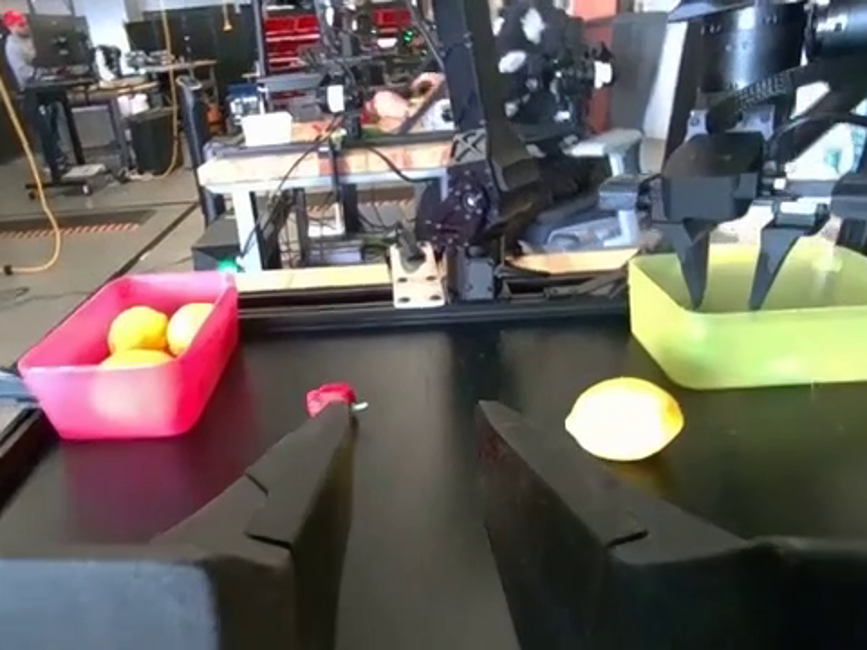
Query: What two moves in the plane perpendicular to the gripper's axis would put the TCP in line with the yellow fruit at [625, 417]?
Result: Right by 15.1 centimetres, down by 12.1 centimetres.
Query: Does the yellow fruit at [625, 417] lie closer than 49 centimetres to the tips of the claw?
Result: Yep.
